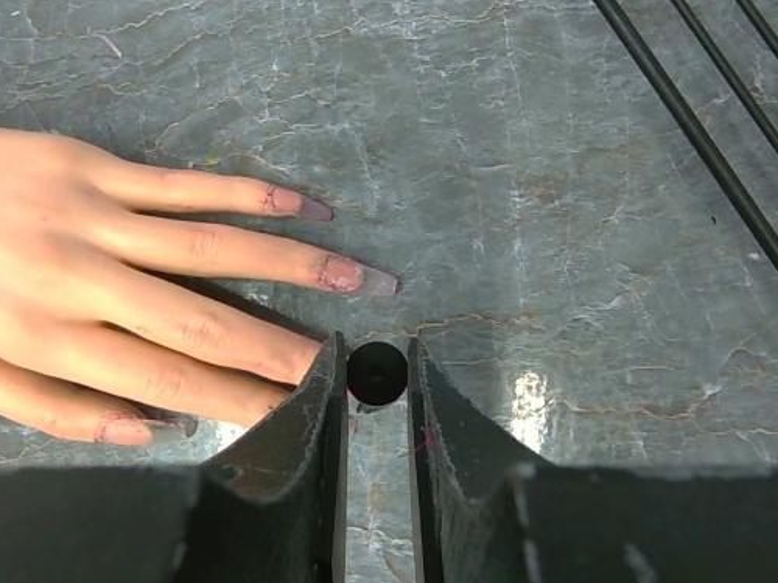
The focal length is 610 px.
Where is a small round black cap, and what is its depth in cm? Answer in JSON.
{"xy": [377, 367], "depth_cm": 13.5}
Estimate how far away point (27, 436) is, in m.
0.202
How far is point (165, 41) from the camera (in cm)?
21.1
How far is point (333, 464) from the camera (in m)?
0.084
